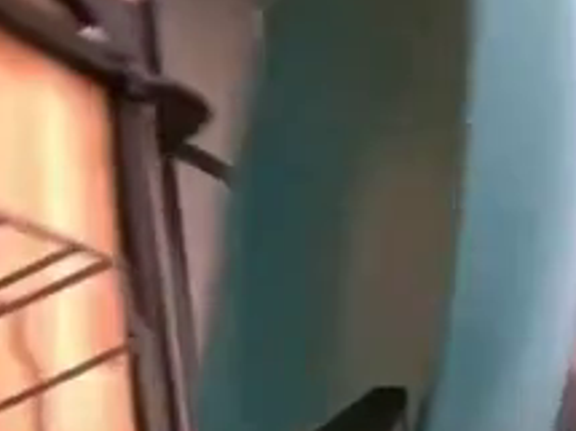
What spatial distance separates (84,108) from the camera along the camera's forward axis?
23.85 inches

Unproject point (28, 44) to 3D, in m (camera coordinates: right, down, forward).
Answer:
(-0.157, -0.106, 0.588)

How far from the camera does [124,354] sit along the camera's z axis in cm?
53.5

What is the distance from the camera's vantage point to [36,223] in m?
0.524

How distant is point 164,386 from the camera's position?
0.536 m

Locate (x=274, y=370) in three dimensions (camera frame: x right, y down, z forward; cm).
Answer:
(-0.3, 4.0, 22.5)

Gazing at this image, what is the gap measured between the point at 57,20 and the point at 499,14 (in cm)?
53.2

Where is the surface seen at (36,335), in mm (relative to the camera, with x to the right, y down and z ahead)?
(-130, 65, 491)

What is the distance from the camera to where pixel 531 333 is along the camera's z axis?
0.101m

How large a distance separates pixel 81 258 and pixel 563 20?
0.464 metres

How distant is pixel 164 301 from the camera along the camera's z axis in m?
0.568

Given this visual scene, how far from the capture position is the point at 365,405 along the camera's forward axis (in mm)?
96

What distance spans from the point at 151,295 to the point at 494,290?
481 millimetres

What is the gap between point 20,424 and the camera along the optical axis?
45.9cm

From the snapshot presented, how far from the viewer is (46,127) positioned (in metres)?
0.570
